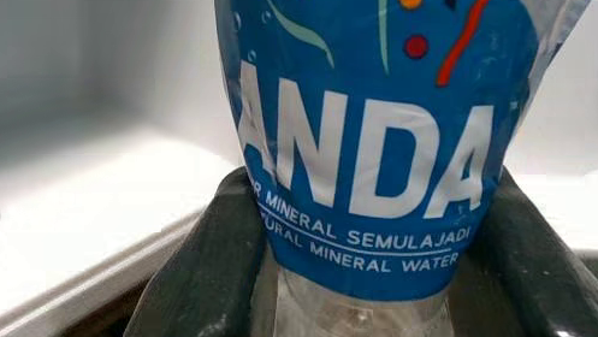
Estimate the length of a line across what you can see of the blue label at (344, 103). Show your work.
Real size: about 4.0 cm
Endpoints: (223, 60), (502, 160)
Size in pixels = sqrt((502 - 223)^2 + (160 - 60)^2) = 296 px
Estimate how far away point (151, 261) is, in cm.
30.5
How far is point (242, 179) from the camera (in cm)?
7.9
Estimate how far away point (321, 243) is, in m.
0.066
